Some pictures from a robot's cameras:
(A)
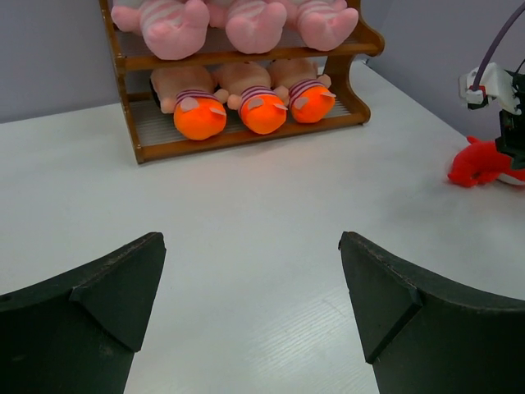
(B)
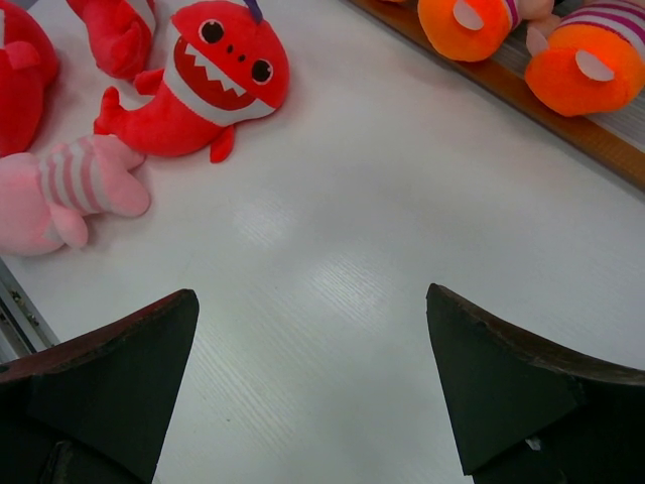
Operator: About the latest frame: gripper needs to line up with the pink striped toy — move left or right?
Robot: left
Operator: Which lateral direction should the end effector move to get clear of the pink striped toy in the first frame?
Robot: right
